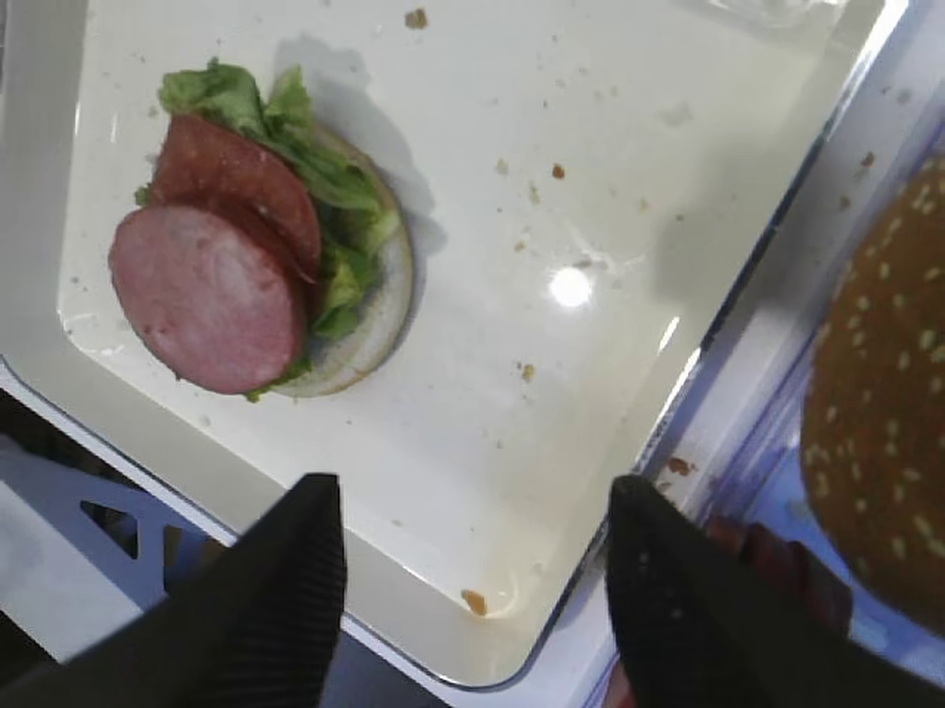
The distance from the fingertips to the tomato slice is 13 centimeters.
